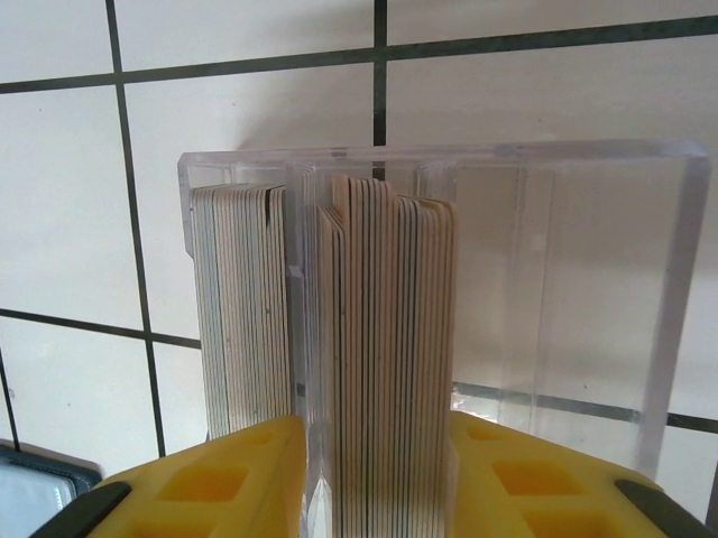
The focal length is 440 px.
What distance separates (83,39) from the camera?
0.161m

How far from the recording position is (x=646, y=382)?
0.122m

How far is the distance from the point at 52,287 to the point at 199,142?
106 mm

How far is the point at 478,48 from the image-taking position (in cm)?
11.8

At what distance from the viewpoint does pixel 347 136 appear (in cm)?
13.5

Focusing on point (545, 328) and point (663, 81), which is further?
point (545, 328)

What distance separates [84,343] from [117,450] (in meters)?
0.053

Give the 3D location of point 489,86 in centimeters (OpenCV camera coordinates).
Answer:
(3.5, -5.0, 11.9)

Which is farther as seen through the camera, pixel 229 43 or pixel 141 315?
pixel 141 315

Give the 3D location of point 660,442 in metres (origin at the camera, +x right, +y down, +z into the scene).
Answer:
(0.085, 0.048, 0.124)

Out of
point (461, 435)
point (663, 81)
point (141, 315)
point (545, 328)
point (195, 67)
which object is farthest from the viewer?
point (141, 315)

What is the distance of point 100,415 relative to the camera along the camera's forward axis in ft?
0.672

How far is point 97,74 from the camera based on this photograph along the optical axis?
16.3 cm

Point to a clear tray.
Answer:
(583, 280)

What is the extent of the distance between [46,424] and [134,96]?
17.0 cm

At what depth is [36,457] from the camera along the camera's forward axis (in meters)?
0.226

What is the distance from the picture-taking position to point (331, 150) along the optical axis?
0.448ft

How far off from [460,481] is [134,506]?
4.8 cm

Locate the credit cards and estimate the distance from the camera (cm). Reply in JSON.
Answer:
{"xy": [387, 336], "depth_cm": 8.2}
